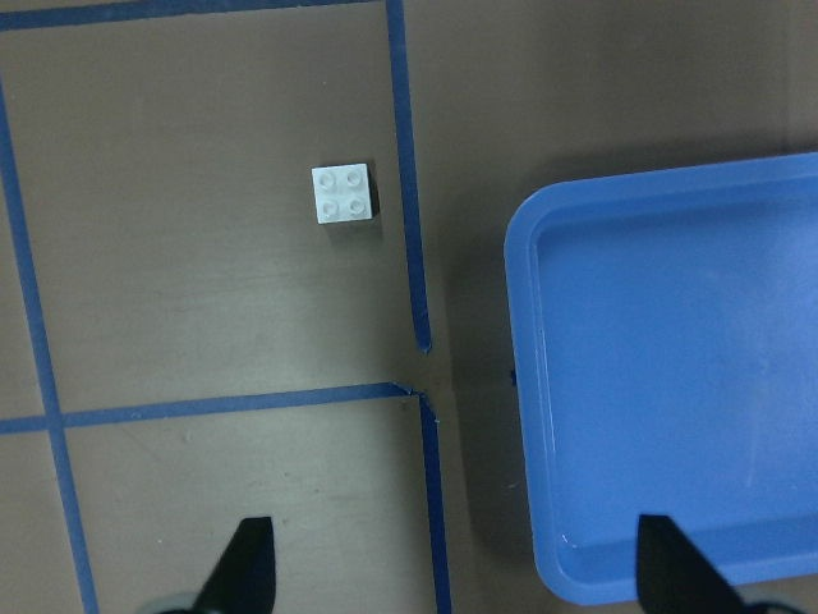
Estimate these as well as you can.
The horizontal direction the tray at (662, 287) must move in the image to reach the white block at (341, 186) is left.
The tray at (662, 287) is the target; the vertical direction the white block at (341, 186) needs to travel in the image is down.
